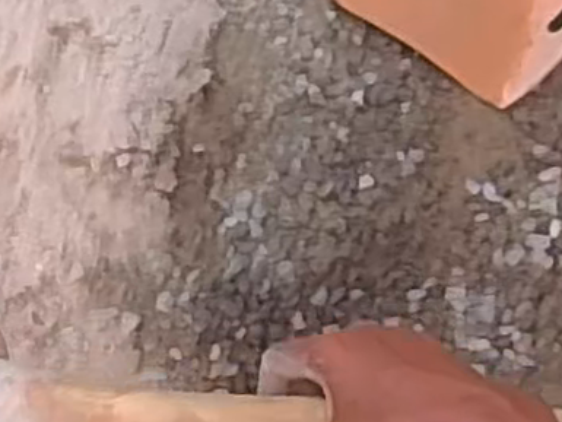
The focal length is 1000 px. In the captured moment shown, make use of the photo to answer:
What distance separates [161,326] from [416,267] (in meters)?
0.392

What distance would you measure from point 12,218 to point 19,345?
0.569ft

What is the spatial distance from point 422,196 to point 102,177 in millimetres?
493

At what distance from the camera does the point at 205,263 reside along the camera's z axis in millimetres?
1420

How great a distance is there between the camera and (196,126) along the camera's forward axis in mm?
1393

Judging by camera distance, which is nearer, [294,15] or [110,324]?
[110,324]

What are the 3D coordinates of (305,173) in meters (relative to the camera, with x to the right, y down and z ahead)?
(0.037, -0.057, 1.498)

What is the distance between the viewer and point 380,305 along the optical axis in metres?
1.521

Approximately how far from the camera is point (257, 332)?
146.1 centimetres

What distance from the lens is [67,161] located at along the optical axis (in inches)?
52.51

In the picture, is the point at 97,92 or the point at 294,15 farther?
the point at 294,15

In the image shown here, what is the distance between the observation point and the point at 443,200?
1538 millimetres

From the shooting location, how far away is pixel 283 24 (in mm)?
1547

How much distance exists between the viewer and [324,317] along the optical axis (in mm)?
1503

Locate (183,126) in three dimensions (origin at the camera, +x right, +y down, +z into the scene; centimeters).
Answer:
(-13.6, -11.7, 137.9)

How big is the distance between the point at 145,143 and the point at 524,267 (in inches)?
22.68

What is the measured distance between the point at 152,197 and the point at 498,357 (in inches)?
21.77

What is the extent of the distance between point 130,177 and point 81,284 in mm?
160

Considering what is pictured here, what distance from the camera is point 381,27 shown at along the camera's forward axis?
159.7 centimetres

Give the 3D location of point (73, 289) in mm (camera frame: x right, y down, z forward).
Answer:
(-282, 107, 1346)
